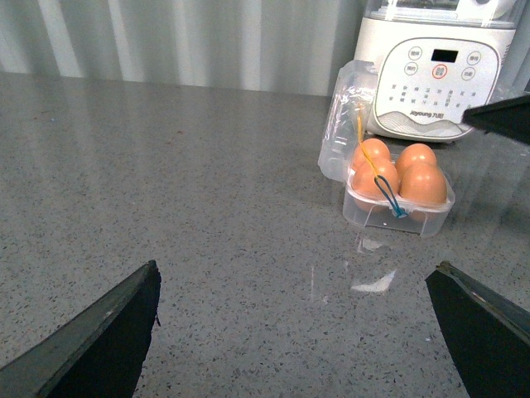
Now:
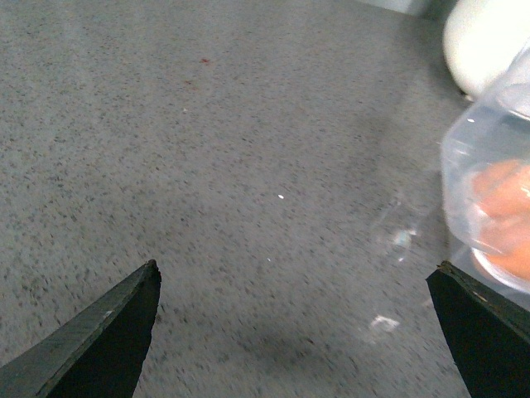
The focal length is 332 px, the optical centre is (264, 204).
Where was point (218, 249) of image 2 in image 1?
[185, 214]
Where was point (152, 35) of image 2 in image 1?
[143, 122]
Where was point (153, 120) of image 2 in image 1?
[143, 162]
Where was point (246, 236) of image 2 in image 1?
[204, 208]
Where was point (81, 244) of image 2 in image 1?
[97, 218]
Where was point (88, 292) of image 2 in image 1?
[102, 237]
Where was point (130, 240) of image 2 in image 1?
[128, 214]
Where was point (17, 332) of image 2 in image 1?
[59, 256]
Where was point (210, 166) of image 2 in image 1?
[181, 179]
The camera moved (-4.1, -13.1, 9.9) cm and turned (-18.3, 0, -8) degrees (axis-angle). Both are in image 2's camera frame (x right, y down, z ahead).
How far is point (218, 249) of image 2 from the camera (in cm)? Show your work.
Match in image 1: (185, 214)
Lens distortion: small
Corrected for the turn = (185, 214) rotated by (18.3, 0, 8) degrees = (188, 94)
Parallax in y = 94 - 249 = -155 px
Pixels from centre = 94 - 204 = -110 px
Depth = (focal length * move down - pixels from centre * move ahead) / parallax = (332 * (-13.1) - (-110) * 9.9) / (-155) = (-4349.2 - (-1089)) / (-155) = -3260.2 / (-155) = 21.0 cm
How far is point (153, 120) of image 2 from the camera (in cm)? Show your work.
Match in image 1: (143, 162)
Lens distortion: small
Corrected for the turn = (143, 162) rotated by (18.3, 0, 8) degrees = (146, 27)
Parallax in y = 27 - 120 = -93 px
Pixels from centre = 27 - 204 = -177 px
Depth = (focal length * move down - pixels from centre * move ahead) / parallax = (332 * (-13.1) - (-177) * 9.9) / (-93) = (-4349.2 - (-1752.3)) / (-93) = -2596.9 / (-93) = 27.9 cm
